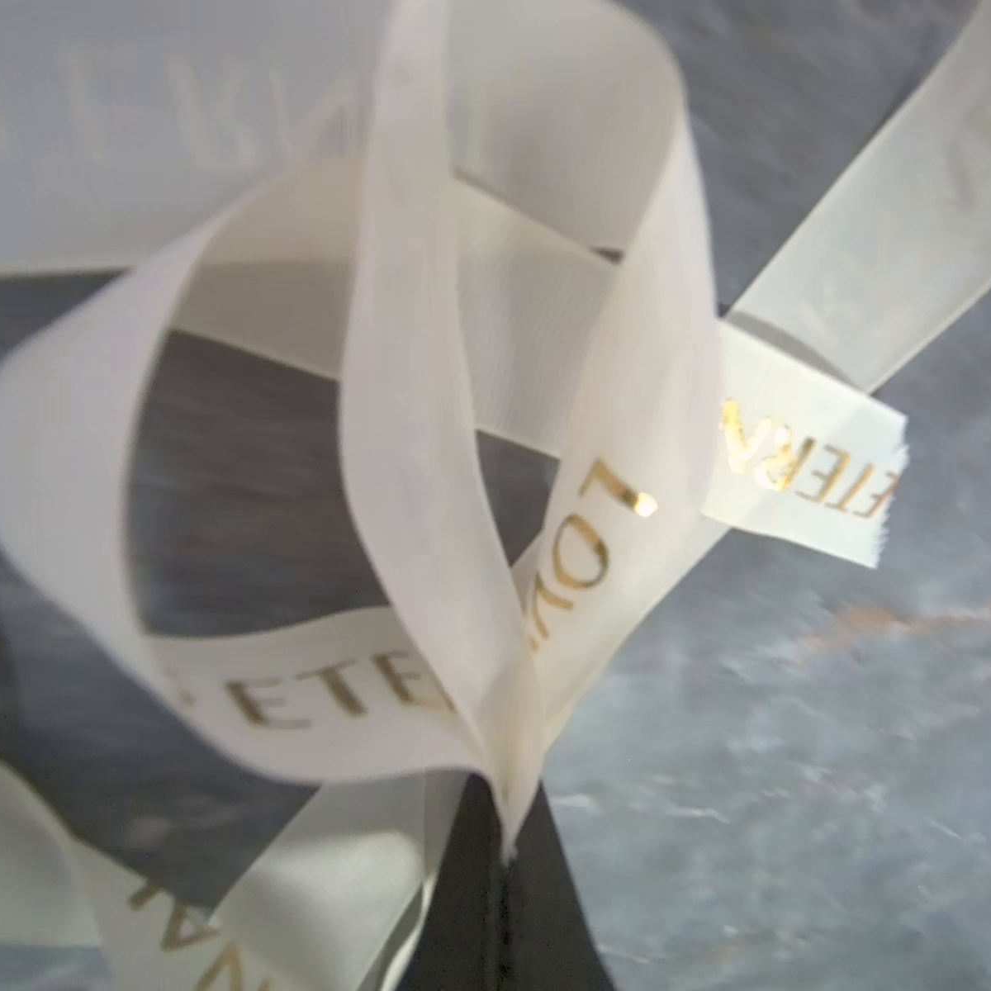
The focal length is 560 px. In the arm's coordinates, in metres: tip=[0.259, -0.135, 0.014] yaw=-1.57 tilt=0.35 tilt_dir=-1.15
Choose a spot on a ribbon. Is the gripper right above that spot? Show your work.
Ribbon: at (489, 328)
Going straight down, the gripper lands at: (476, 789)
Offset right in the image: about 0.002 m
Offset up in the image: about 0.073 m
Image right, in the arm's axes = (cos(yaw), sin(yaw)) = (cos(-1.57), sin(-1.57)) = (0.001, -1.000)
Image up, in the arm's axes = (-sin(yaw), cos(yaw)) = (1.000, 0.001)
Move = offset right * image right + offset up * image up = 0.002 * (0.001, -1.000) + 0.073 * (1.000, 0.001) = (0.073, -0.002) m
New position = tip + move = (0.259, -0.135) + (0.073, -0.002) = (0.332, -0.137) m
Distance to move = sqrt(0.073^2 + (-0.002)^2) = 0.073 m
Lined up (within 0.02 m)? 0.073 >= 0.02, so no
